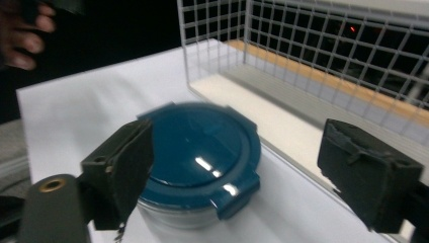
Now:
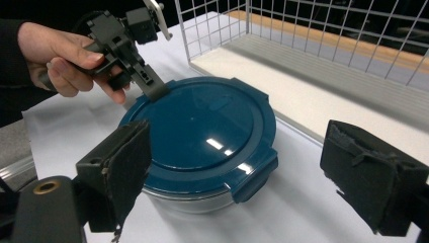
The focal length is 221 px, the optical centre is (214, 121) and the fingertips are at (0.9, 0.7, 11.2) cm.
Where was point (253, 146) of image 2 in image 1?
[239, 169]
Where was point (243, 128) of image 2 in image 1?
[232, 152]
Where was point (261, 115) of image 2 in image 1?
[249, 142]
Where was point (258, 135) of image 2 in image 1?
[245, 160]
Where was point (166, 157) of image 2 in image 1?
[160, 173]
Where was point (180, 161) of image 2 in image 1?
[172, 178]
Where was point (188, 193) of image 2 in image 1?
[177, 207]
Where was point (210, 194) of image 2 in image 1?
[197, 209]
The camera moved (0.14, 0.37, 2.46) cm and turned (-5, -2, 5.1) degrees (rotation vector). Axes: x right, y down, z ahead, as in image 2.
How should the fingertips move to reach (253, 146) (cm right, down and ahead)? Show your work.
In image 1: (239, 169)
Lens distortion: small
Corrected for the turn = (239, 169) rotated by (5, 2, -5.1) degrees = (250, 147)
Shift in x = 250 - 253 = -3 px, too small to triangulate
Depth by eye ~ 17.4 cm
Right of the camera = (x - centre x) * depth / focal length = (253 - 214) * 17.4 / 221 = 3.1 cm
Down from the camera = (y - centre y) * depth / focal length = (146 - 121) * 17.4 / 221 = 2.0 cm
From the fingertips = (right, down, depth) - fingertips = (3.1, 2.0, 17.4) - (0.9, 0.7, 11.2) = (2.2, 1.3, 6.2) cm
Between the fingers? no
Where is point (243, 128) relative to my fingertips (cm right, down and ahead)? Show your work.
In image 1: (232, 152)
Lens distortion: small
Corrected for the turn = (232, 152) rotated by (5, 2, -5.1) degrees = (241, 131)
Shift in y = 131 - 128 = 3 px, too small to triangulate
Depth by eye ~ 18.8 cm
Right of the camera = (x - centre x) * depth / focal length = (243 - 214) * 18.8 / 221 = 2.5 cm
Down from the camera = (y - centre y) * depth / focal length = (128 - 121) * 18.8 / 221 = 0.6 cm
From the fingertips = (right, down, depth) - fingertips = (2.5, 0.6, 18.8) - (0.9, 0.7, 11.2) = (1.6, -0.1, 7.6) cm
Between the fingers? no
